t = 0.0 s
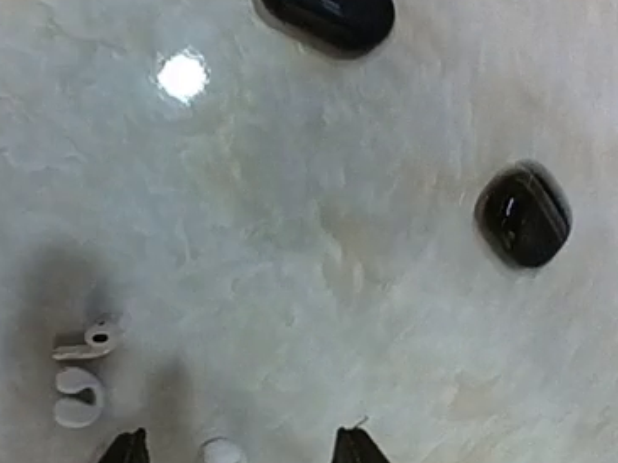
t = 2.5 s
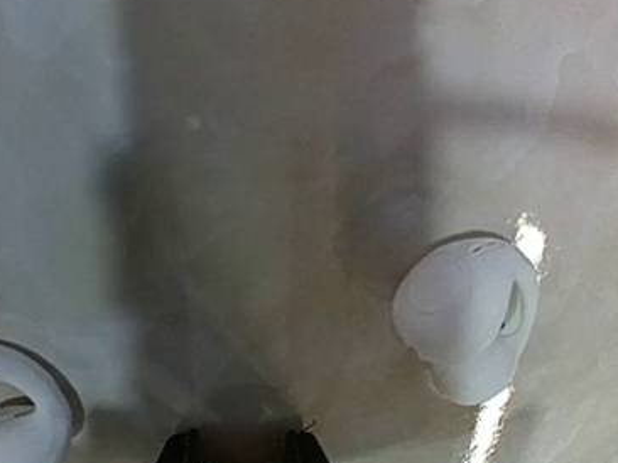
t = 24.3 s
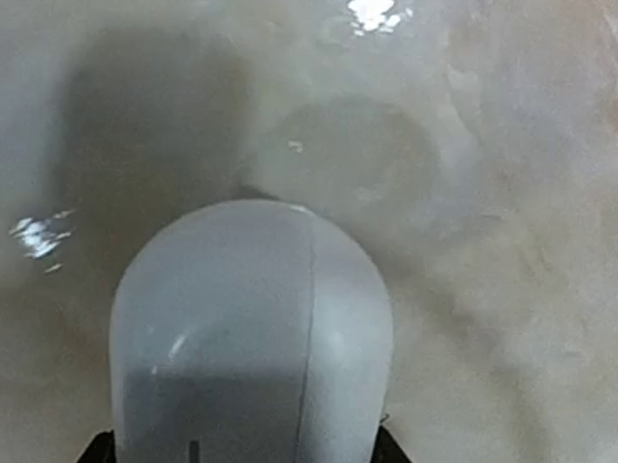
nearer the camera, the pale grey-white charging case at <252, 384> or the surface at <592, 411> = The pale grey-white charging case at <252, 384>.
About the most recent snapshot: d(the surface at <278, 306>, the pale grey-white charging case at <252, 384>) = 0.4 in.
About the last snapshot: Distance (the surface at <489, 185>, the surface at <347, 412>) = 2.4 in.
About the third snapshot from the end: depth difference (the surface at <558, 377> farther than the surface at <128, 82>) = 3.6 in.
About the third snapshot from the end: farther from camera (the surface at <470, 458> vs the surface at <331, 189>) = The surface at <470, 458>.
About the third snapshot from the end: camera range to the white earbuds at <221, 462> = 10.3 in.
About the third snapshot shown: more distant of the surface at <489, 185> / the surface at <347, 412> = The surface at <489, 185>.
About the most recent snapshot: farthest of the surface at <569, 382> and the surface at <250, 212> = The surface at <569, 382>.
